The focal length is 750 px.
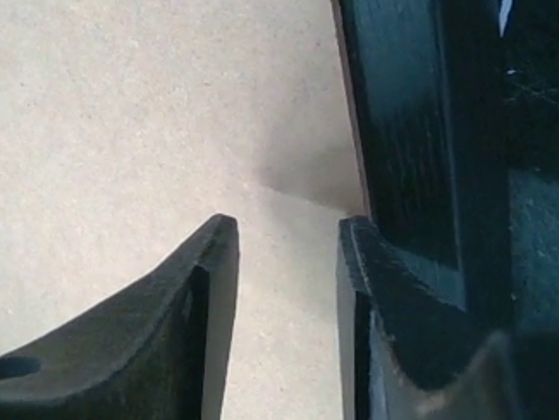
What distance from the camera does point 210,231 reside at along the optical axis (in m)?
0.135

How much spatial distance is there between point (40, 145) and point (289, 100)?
101mm

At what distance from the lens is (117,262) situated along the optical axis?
0.240m

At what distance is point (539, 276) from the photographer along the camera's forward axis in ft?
0.554

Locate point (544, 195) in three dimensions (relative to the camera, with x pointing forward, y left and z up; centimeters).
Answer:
(15.5, -5.6, 0.3)

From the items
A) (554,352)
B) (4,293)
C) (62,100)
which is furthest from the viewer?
(4,293)

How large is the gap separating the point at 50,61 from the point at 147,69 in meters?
0.036

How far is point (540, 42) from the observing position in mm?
135

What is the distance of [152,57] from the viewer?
17.2cm

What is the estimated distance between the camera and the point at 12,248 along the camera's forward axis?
0.283m

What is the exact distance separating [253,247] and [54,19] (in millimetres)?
75

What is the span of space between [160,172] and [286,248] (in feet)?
0.129

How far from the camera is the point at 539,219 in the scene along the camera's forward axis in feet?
0.523

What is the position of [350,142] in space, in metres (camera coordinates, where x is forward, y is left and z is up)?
(0.152, -0.015, 0.014)

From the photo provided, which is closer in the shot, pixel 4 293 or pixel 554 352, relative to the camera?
pixel 554 352

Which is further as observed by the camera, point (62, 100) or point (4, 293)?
point (4, 293)

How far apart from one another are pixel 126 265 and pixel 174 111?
7.6cm

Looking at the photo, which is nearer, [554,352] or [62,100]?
[554,352]

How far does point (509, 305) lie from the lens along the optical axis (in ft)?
0.577

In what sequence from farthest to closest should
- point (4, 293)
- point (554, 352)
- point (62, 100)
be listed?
point (4, 293) → point (62, 100) → point (554, 352)

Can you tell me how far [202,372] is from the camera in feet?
0.374

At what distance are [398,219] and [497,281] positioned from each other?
0.102 feet

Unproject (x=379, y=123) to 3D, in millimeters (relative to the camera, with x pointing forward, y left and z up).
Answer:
(144, -20, 17)
